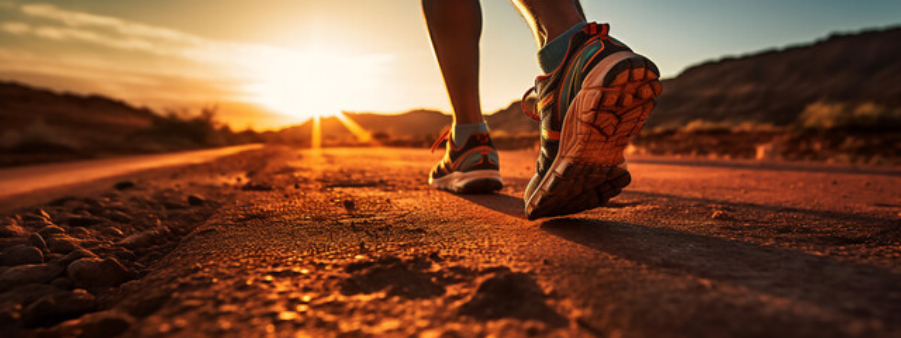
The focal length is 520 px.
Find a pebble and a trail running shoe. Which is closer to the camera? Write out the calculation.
Pebble: at (58, 309), depth: about 41.5 cm
Trail running shoe: at (587, 123), depth: about 63.2 cm
Compare the depths: 41.5 < 63.2
Closer to the camera: pebble
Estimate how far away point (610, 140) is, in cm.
64.8
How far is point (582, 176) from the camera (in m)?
0.65
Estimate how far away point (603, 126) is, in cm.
63.4
